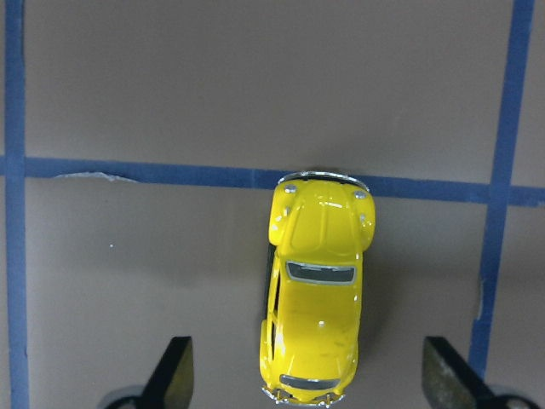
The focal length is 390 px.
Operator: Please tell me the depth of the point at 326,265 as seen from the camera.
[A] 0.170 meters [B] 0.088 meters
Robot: A
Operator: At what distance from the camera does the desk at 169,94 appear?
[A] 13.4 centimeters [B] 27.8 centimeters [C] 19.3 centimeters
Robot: C
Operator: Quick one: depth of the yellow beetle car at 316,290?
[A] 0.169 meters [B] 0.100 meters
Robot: A
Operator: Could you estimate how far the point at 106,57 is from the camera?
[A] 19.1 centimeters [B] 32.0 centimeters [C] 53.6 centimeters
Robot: A
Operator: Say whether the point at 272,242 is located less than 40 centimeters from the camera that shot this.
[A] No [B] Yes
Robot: B
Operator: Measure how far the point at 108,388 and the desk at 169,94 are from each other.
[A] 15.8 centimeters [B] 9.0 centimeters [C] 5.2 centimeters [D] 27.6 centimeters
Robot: A
